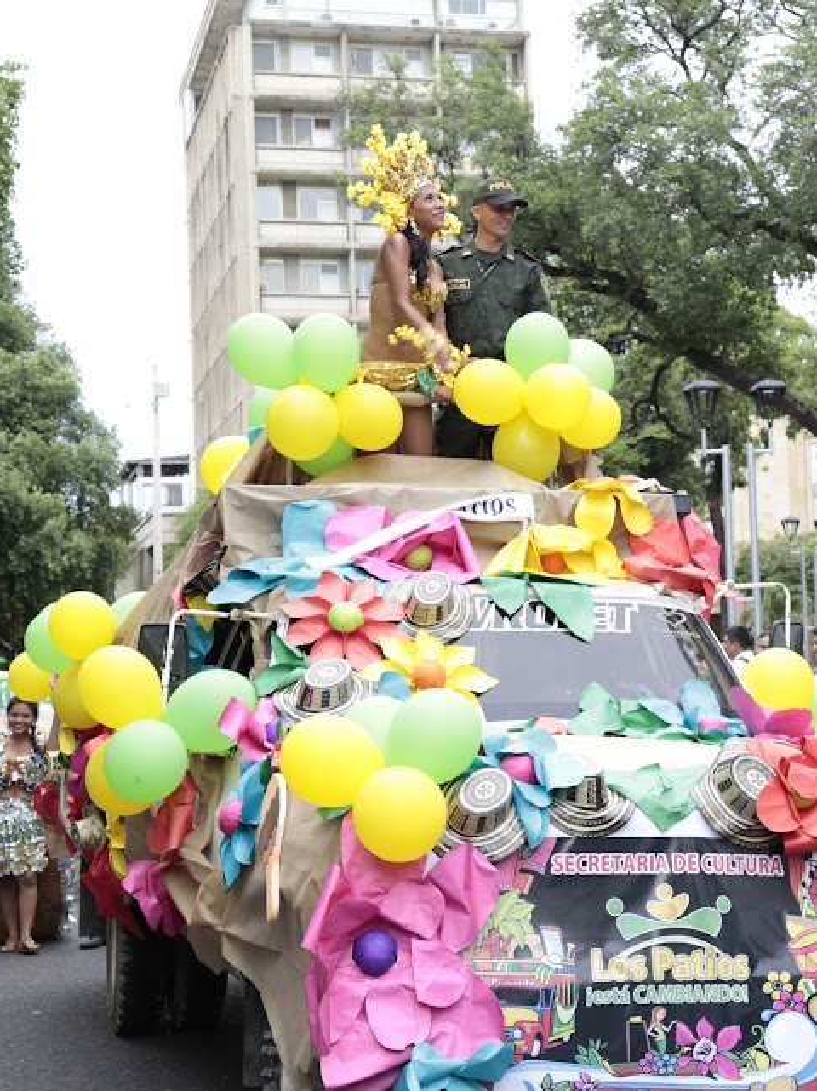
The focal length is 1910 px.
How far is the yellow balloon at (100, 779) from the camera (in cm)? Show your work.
Opposite edges: (95, 739), (145, 810)
Real size: about 34.1 cm
Size in pixels = sqrt((145 - 95)^2 + (810 - 739)^2) = 87 px
Depth = focal length * real size / size in pixels = 1910 * 34.1 / 87 = 748.6 cm
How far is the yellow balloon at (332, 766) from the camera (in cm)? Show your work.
Opposite edges: (290, 729), (359, 789)
Real size: about 27.5 cm
Size in pixels = sqrt((359 - 290)^2 + (789 - 729)^2) = 91 px
Depth = focal length * real size / size in pixels = 1910 * 27.5 / 91 = 577.2 cm
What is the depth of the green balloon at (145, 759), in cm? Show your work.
Opposite edges: (139, 720), (139, 811)
Real size: about 32.7 cm
Size in pixels = 811 - 720 = 91 px
Depth = focal length * real size / size in pixels = 1910 * 32.7 / 91 = 686.3 cm
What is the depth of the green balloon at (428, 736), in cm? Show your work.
Opposite edges: (455, 691), (423, 773)
Real size: about 26.2 cm
Size in pixels = sqrt((455 - 423)^2 + (773 - 691)^2) = 88 px
Depth = focal length * real size / size in pixels = 1910 * 26.2 / 88 = 568.7 cm
